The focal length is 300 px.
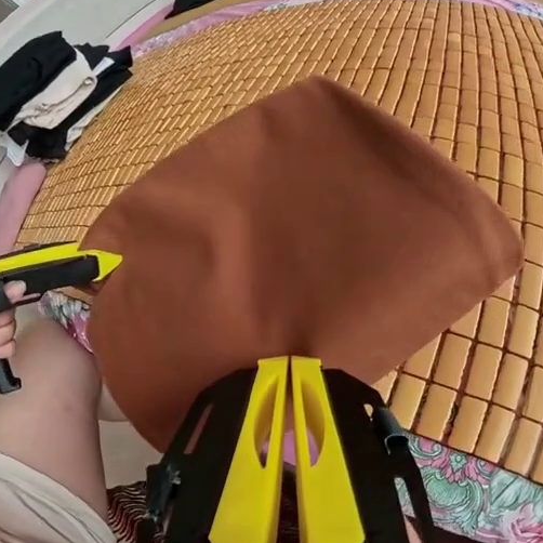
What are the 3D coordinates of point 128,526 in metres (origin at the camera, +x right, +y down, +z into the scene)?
(-0.231, 0.369, 0.319)

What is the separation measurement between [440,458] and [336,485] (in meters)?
0.20

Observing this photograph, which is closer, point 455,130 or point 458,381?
point 458,381

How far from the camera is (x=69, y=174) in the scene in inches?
28.44

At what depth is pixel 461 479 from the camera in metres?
0.17

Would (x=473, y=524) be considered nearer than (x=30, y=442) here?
Yes

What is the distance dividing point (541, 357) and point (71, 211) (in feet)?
2.71

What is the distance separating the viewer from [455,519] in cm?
16.7

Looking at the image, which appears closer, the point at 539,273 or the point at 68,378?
the point at 539,273

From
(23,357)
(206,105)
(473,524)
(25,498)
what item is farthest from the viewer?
(206,105)

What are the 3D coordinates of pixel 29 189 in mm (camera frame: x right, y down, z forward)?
(-739, -307, 782)

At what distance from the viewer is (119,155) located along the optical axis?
61.5 cm

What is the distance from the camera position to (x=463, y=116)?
1.040ft

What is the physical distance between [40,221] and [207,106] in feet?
1.76

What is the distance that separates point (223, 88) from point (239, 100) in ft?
0.28

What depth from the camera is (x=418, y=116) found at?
1.116 ft

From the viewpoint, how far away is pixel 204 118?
0.54 meters

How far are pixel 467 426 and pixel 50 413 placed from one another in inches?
20.69

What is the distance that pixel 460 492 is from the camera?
170 mm

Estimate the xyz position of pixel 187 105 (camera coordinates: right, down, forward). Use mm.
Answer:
(-171, -355, 597)

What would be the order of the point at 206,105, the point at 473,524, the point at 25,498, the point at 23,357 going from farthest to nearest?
1. the point at 206,105
2. the point at 23,357
3. the point at 25,498
4. the point at 473,524

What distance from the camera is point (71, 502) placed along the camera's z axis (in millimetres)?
261

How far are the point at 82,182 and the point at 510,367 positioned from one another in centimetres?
84.0
